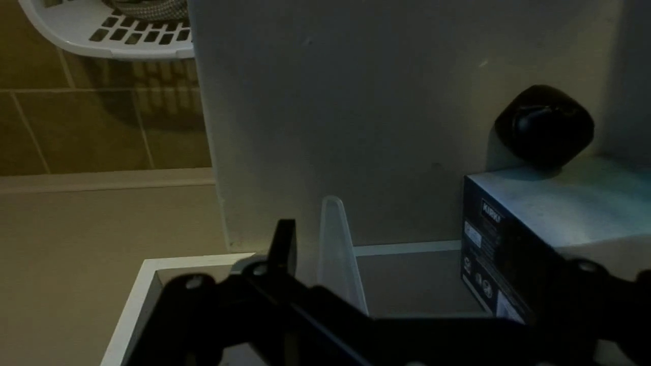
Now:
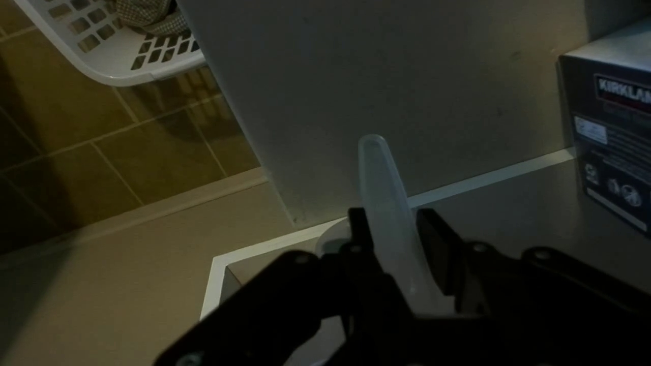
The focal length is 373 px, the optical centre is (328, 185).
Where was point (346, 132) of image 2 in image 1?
[298, 185]
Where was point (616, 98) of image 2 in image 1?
[490, 220]
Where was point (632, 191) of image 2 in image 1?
[488, 286]
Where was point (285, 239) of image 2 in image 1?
[219, 258]
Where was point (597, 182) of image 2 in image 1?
[469, 272]
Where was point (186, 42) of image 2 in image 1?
[156, 33]
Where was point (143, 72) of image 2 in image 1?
[102, 47]
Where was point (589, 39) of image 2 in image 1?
[484, 170]
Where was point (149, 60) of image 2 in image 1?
[112, 36]
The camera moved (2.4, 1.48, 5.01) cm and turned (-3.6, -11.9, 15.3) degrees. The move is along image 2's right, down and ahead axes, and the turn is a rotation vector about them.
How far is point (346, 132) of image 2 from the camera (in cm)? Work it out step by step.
Match in image 1: (298, 185)
Lens distortion: small
Corrected for the turn = (298, 185) rotated by (3.6, 11.9, -15.3) degrees = (373, 159)
Parallax in x = 373 − 346 = 27 px
Pixels from centre = 373 − 328 = 45 px
Depth = (focal length × move right − pixels from centre × move ahead) / parallax = (373 × 2.4 − 45 × 5.01) / 27 = (895.2 − 225.45) / 27 = 669.75 / 27 = 24.8 cm
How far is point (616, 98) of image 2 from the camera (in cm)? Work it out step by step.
Match in image 1: (490, 220)
Lens distortion: small
Corrected for the turn = (490, 220) rotated by (3.6, 11.9, -15.3) degrees = (593, 139)
Parallax in y = 139 − 98 = 41 px
Pixels from centre = 139 − 185 = -46 px
Depth = (focal length × move down − pixels from centre × move ahead) / parallax = (373 × 1.48 − (-46) × 5.01) / 41 = (552.04 − (-230.46)) / 41 = 782.5 / 41 = 19.1 cm
